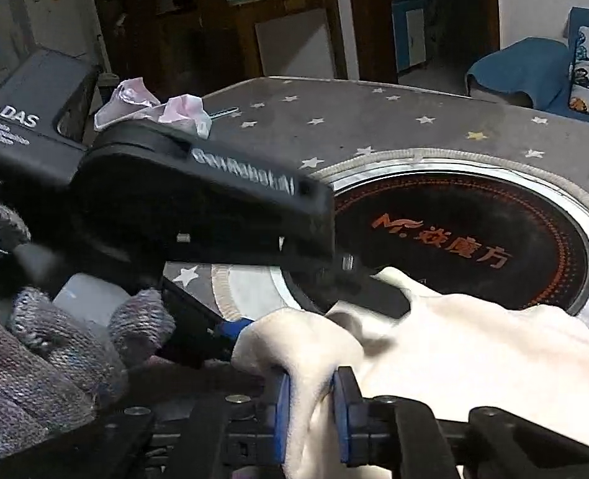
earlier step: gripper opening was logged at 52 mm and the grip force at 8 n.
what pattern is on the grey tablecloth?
scattered stars
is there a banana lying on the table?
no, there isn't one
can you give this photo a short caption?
black gripper holding cream fabric
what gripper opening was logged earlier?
52 mm
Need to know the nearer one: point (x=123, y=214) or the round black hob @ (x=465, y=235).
Point (x=123, y=214).
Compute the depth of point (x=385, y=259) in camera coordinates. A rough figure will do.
About 33 cm.
